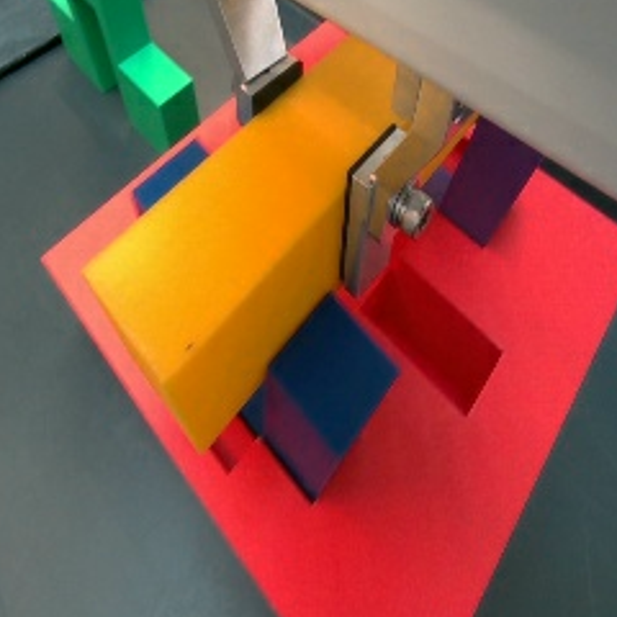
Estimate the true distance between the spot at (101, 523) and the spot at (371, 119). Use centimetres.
Around 19.8 centimetres, point to point.

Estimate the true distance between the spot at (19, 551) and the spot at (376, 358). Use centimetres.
Around 20.1 centimetres, point to point.

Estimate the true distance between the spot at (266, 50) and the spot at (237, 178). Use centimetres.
Around 3.7 centimetres, point to point.

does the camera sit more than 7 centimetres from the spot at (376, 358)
Yes.

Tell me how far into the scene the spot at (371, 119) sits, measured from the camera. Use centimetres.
Close to 12.5 centimetres.

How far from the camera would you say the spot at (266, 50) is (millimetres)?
It's about 127 millimetres away.

